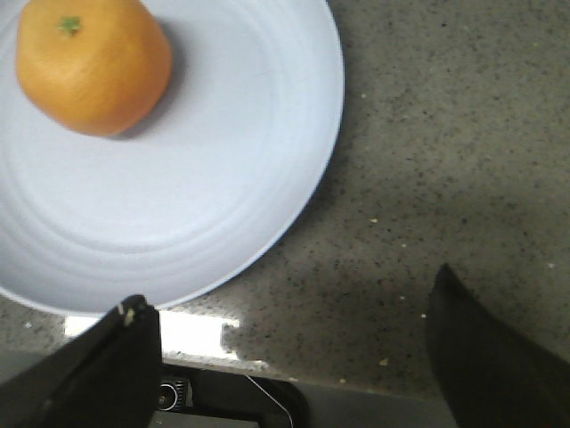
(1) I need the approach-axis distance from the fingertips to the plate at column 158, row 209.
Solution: About 12.9 centimetres
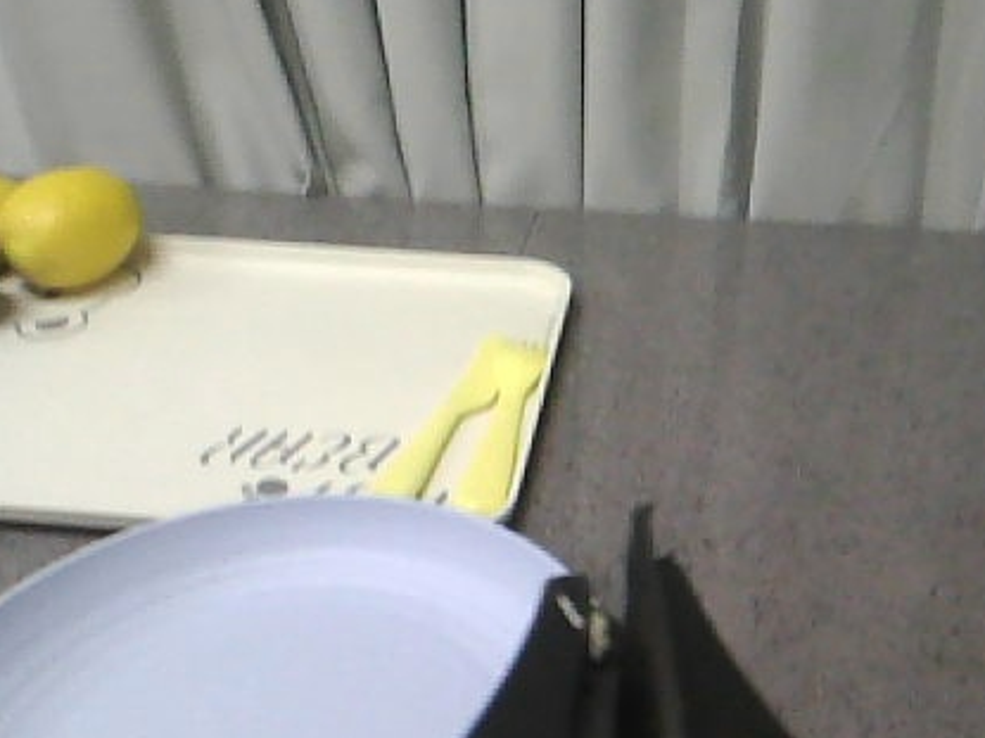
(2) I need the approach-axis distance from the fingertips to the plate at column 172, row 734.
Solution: About 21.6 centimetres
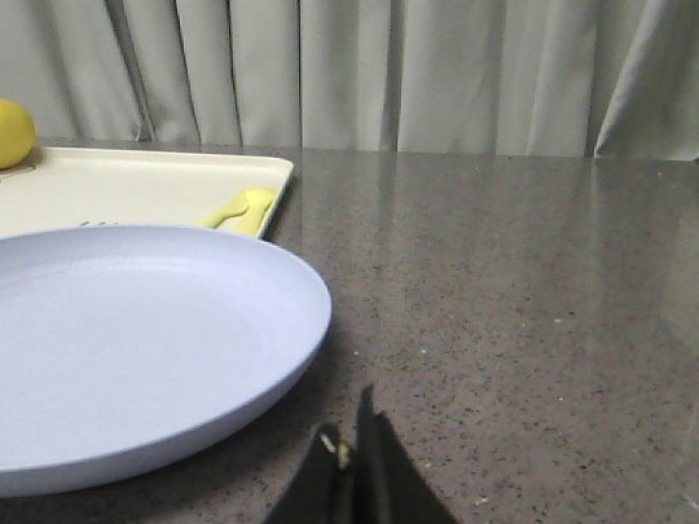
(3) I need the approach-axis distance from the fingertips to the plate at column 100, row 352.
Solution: About 18.3 centimetres
